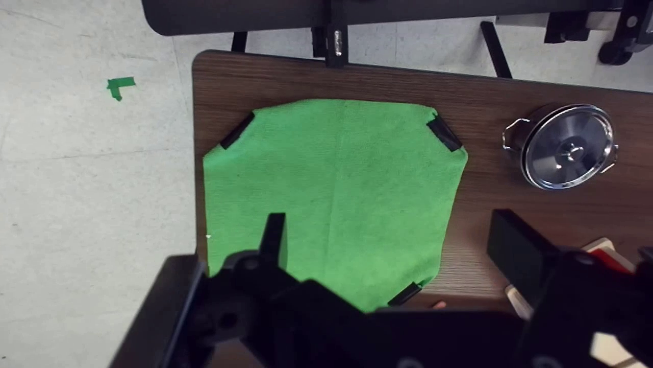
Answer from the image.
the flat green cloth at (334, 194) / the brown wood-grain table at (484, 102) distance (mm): 201
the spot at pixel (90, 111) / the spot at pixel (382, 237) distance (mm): 1060
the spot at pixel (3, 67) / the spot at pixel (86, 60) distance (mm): 231
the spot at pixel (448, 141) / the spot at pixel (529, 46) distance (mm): 905
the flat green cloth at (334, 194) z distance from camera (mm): 456
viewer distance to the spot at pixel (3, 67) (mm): 1059
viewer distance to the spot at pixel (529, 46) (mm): 1122
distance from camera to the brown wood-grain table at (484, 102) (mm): 422
